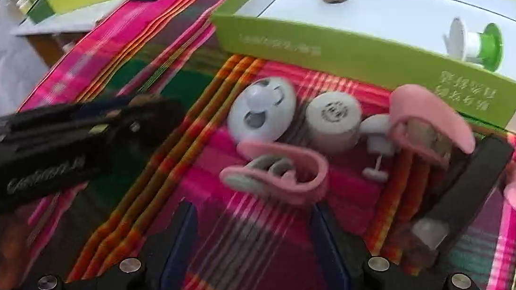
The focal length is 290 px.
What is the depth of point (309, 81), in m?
0.177
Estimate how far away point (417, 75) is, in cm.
13.5
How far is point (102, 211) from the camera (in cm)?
15.7
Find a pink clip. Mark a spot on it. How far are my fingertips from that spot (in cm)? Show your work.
Where the fingertips would meet: pixel (253, 215), depth: about 12.9 cm
Pink clip: pixel (275, 169), depth: about 13.0 cm
Forward = object depth - fingertip depth = 13.0 - 12.9 = 0.1 cm
Right of the fingertips: about 1.0 cm
Down from the fingertips: about -2.1 cm
Straight-line distance = sqrt(forward^2 + right^2 + down^2) = sqrt(0.1^2 + 1.0^2 + (-2.1)^2) = 2.3 cm
